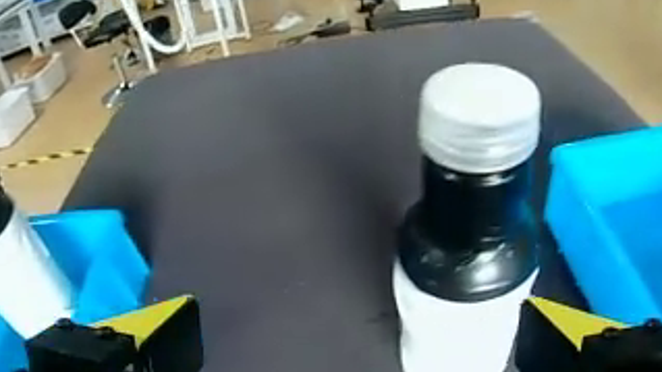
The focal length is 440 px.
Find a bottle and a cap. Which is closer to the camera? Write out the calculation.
Bottle: pixel (465, 269), depth ≈ 15.9 cm
Cap: pixel (478, 127), depth ≈ 13.1 cm
Compare the depths: 13.1 < 15.9
Closer to the camera: cap
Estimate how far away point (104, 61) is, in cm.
289.5
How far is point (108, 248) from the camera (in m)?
0.272
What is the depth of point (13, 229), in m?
0.203
